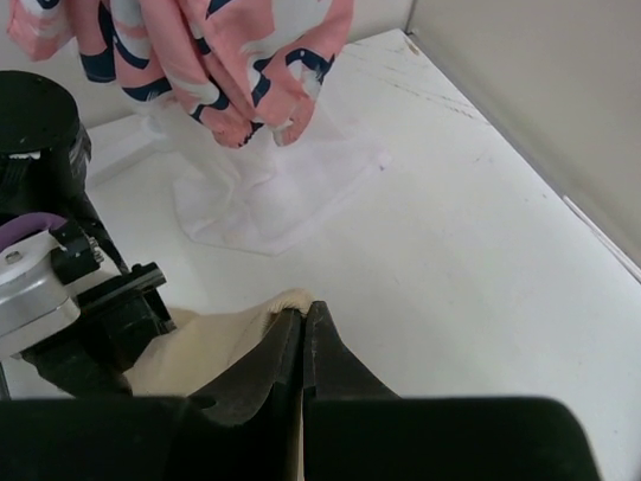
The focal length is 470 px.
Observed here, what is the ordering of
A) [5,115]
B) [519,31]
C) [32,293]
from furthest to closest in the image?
[519,31], [5,115], [32,293]

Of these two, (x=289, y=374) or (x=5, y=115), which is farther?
(x=5, y=115)

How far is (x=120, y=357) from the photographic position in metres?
0.24

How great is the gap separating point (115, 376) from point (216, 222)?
34.7 centimetres

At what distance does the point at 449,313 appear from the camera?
54.2 centimetres

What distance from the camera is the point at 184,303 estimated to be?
52.8 cm

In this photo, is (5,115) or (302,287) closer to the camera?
(5,115)

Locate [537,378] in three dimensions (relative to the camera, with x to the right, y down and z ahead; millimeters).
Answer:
(240, 153, 508)

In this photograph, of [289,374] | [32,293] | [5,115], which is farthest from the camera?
[5,115]

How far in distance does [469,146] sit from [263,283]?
0.36m

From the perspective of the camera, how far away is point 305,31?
0.32m

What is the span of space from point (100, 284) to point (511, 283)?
1.563 ft

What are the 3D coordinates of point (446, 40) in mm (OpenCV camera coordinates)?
(201, -320, 752)

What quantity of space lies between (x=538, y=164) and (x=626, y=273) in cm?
18.9

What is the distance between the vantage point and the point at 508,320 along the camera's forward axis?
542 mm

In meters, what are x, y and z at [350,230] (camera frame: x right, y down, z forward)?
(0.037, -0.012, 0.590)

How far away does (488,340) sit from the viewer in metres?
0.53

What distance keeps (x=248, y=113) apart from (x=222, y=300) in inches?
10.33

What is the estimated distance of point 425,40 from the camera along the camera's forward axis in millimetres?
791

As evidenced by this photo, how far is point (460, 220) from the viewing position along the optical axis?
0.61 m

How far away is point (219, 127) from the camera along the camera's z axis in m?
0.35

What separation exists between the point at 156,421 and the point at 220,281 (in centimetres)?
52.4

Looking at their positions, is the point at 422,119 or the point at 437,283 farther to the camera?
the point at 422,119
